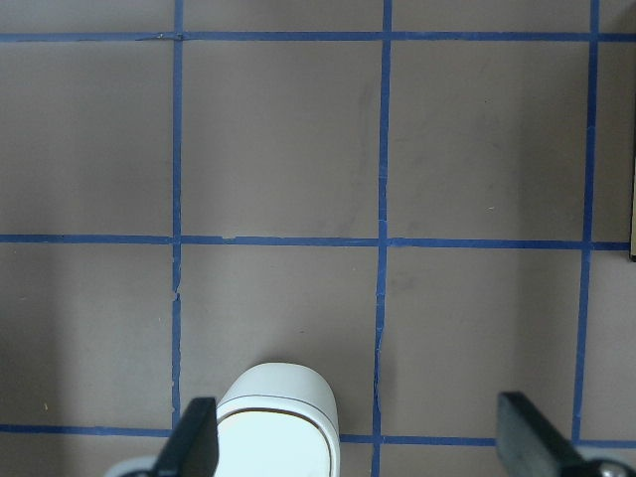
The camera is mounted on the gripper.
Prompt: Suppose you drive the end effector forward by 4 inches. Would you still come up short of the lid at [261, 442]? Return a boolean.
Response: True

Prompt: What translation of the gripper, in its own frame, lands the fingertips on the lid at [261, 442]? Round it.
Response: Left by 0.07 meters, then down by 0.15 meters, then forward by 0.25 meters.

